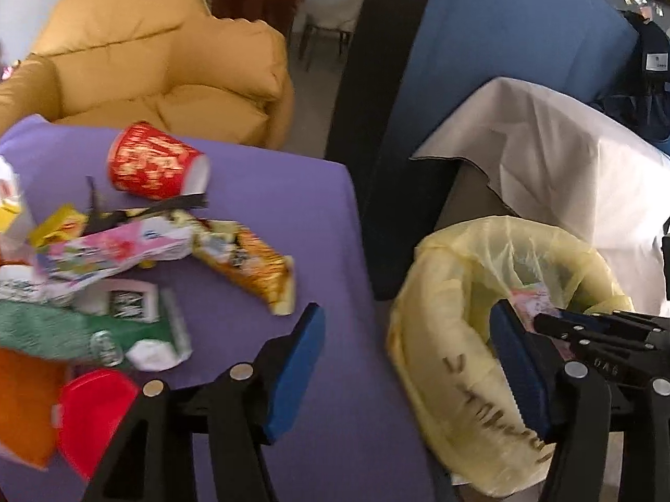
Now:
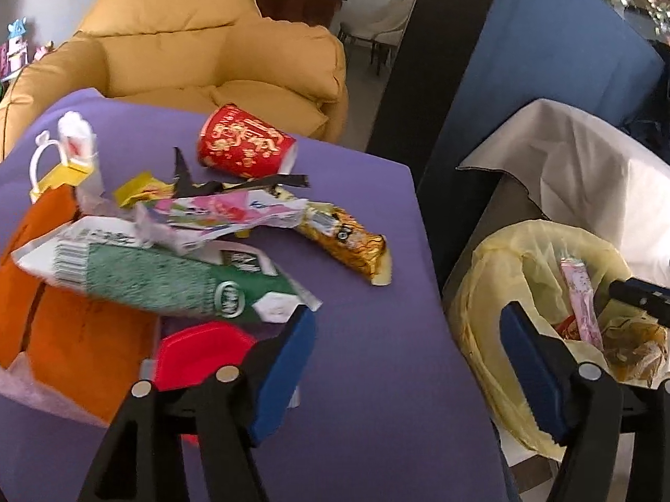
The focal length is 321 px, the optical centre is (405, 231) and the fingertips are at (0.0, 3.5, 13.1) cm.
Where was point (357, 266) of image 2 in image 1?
[257, 294]
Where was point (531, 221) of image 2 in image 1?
[484, 219]
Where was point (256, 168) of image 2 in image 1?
[163, 190]
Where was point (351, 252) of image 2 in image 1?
[248, 280]
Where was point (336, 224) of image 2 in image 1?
[231, 249]
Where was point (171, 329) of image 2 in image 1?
[75, 375]
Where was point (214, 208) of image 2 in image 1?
[106, 245]
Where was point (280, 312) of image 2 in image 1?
[155, 360]
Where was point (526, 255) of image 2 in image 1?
[471, 258]
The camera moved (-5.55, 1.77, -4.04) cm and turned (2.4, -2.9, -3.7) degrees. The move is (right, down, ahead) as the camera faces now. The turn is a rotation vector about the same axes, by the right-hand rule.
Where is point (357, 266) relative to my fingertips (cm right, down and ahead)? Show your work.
In image 1: (257, 294)
Lens distortion: too large to triangulate
Depth ≈ 24.2 cm
Right of the camera = (x − centre x) × depth ÷ focal length = (357 − 405) × 24.2 ÷ 321 = -3.6 cm
Down from the camera = (y − centre y) × depth ÷ focal length = (266 − 231) × 24.2 ÷ 321 = 2.6 cm
Offset = (right, down, depth) − fingertips = (-3.6, 2.6, 24.2) − (0.0, 3.5, 13.1) = (-3.6, -0.9, 11.1) cm
Is that point where the fingertips would close? no
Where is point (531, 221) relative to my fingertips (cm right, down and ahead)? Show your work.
In image 1: (484, 219)
Lens distortion: too large to triangulate
Depth ≈ 35.2 cm
Right of the camera ≈ 14.6 cm
Down from the camera ≈ -1.1 cm
Offset = (right, down, depth) − fingertips = (14.6, -1.1, 35.2) − (0.0, 3.5, 13.1) = (14.6, -4.6, 22.1) cm
Is that point where the fingertips would close? no
